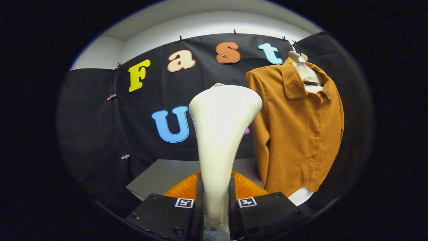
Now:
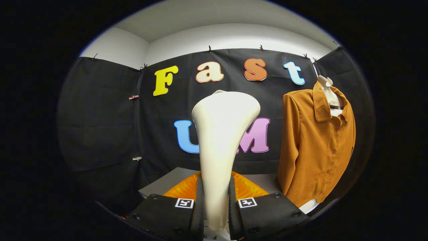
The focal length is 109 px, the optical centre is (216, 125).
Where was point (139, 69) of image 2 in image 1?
[114, 68]
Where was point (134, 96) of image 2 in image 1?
[111, 96]
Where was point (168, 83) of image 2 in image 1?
[142, 77]
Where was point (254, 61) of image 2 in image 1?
[226, 45]
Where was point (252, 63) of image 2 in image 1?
[224, 46]
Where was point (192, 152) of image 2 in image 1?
[173, 142]
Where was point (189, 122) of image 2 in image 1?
[165, 112]
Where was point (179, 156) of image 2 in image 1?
[162, 148]
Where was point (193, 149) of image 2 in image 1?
[173, 138]
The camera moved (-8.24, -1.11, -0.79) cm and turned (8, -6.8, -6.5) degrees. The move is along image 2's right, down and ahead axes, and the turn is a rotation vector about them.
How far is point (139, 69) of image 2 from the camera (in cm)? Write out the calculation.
Same point in image 1: (114, 68)
Lens distortion: too large to triangulate
Depth by eye ≈ 90.7 cm
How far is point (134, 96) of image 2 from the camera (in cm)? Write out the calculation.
Same point in image 1: (111, 96)
Lens distortion: too large to triangulate
Depth by eye ≈ 89.5 cm
